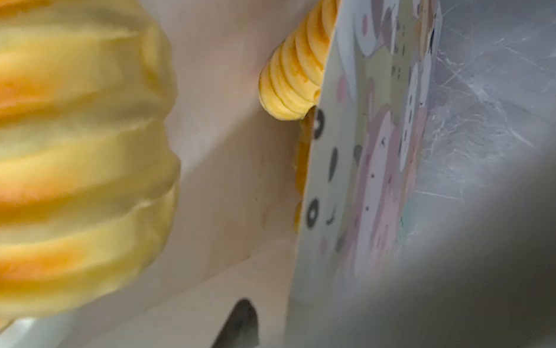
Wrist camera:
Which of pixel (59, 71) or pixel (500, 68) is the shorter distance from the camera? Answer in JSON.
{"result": "pixel (59, 71)"}
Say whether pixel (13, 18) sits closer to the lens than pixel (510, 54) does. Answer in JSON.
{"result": true}
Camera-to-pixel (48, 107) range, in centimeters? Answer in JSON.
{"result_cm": 8.3}
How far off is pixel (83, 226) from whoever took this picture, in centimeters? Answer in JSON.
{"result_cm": 9.1}
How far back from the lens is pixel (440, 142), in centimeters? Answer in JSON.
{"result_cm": 31.3}
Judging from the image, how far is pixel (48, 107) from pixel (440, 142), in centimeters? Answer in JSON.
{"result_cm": 29.1}
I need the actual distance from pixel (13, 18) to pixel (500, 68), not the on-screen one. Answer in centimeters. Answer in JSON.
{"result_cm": 31.3}
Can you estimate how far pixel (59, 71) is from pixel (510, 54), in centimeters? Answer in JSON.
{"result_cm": 31.0}
